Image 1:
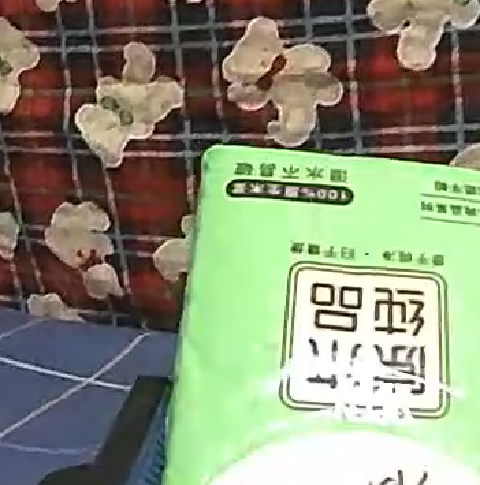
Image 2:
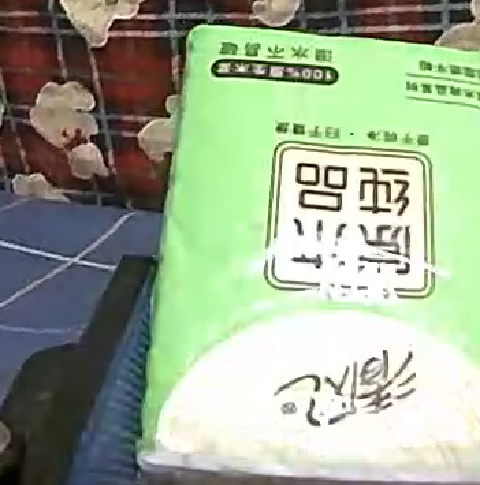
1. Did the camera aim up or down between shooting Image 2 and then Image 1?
Up
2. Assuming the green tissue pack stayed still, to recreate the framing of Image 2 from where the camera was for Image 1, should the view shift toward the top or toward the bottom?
Toward the bottom
